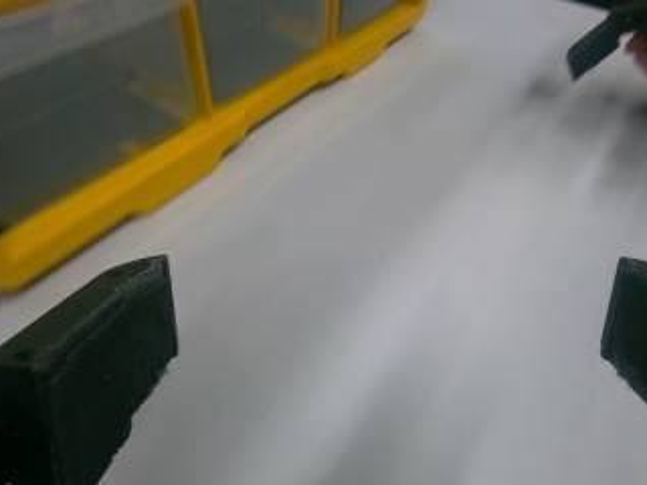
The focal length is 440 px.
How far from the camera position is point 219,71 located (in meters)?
0.245

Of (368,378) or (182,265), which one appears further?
(182,265)

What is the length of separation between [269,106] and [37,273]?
0.525 feet

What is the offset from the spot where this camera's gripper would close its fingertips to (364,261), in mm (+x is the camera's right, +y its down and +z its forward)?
(5, 2, 115)

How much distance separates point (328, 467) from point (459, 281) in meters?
0.110

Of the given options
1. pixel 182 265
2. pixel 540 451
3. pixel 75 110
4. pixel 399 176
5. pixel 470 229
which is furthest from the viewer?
pixel 399 176

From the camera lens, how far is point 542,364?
0.193 metres

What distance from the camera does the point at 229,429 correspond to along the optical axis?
171 millimetres

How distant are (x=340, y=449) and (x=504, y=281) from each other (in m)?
0.119

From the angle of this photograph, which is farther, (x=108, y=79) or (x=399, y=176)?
(x=399, y=176)

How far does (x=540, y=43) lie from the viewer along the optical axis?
1.324 feet

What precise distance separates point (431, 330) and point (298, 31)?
0.209 metres

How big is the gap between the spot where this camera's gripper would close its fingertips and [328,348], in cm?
9.2

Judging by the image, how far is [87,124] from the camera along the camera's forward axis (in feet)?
0.657

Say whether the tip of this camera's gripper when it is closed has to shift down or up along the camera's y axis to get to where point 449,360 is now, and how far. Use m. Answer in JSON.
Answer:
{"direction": "down", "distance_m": 0.045}

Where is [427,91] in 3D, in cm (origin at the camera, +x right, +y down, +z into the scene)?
(8.2, -11.9, 34.1)

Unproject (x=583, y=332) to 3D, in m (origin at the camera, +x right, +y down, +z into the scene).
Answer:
(0.126, 0.044, 0.205)

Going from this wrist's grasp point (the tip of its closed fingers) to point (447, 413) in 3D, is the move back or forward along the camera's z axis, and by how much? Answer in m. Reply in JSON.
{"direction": "forward", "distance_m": 0.065}

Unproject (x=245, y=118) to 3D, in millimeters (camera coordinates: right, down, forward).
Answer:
(-46, -74, 265)

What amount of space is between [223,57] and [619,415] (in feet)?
0.851

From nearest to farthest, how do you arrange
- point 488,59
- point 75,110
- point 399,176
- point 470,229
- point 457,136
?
point 75,110 → point 470,229 → point 399,176 → point 457,136 → point 488,59

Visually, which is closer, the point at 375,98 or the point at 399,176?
the point at 399,176

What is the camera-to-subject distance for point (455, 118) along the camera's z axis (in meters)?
0.320

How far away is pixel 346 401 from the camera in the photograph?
0.590ft

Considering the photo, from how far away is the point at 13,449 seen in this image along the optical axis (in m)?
0.059

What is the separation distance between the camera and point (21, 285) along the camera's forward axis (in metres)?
0.208

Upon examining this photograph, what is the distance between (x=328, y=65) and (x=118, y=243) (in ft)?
0.615
